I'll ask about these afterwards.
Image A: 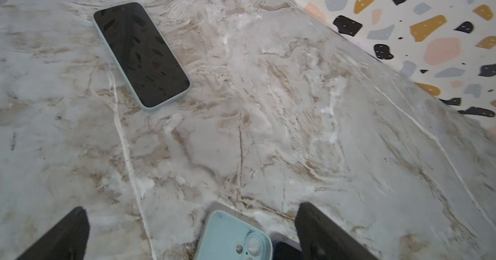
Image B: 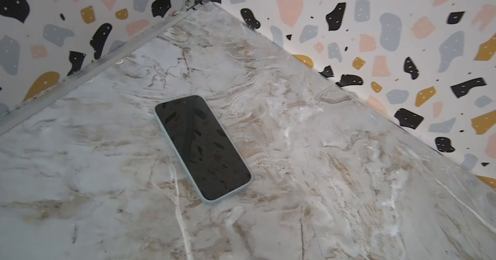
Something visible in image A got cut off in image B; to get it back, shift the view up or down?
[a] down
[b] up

[a] down

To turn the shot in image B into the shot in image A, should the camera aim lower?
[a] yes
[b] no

[a] yes

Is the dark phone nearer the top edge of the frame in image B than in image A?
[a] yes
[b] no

[b] no

